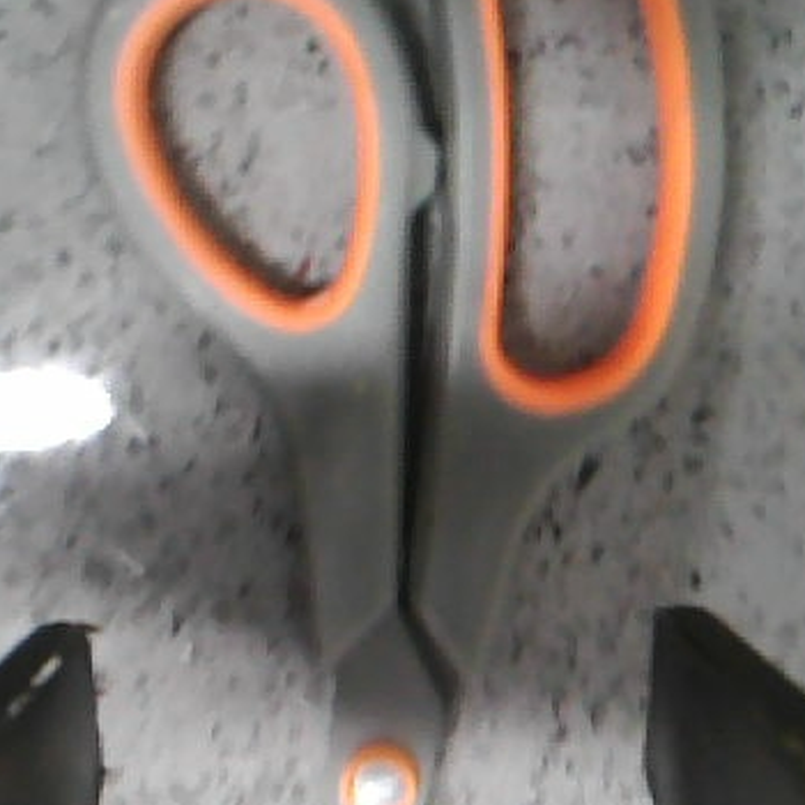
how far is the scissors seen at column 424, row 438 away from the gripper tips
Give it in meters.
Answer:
From the end effector fingertips to the scissors seen at column 424, row 438 it is 0.041 meters.
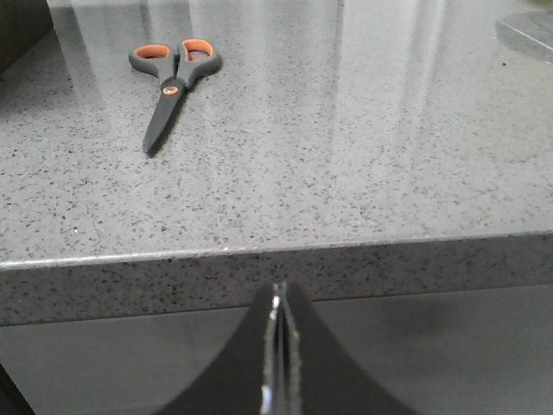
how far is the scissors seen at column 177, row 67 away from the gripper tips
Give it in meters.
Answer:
From the end effector fingertips to the scissors seen at column 177, row 67 it is 0.307 meters.
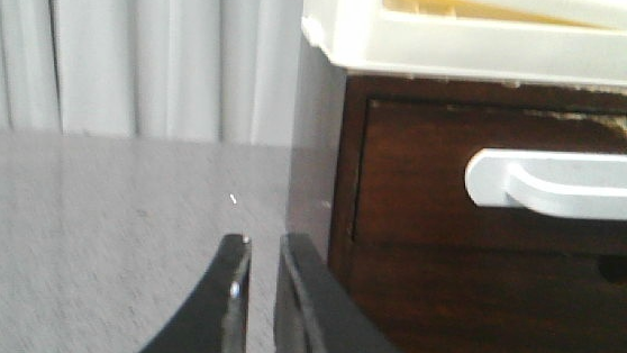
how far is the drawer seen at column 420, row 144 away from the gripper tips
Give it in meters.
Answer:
From the end effector fingertips to the drawer seen at column 420, row 144 it is 0.193 meters.
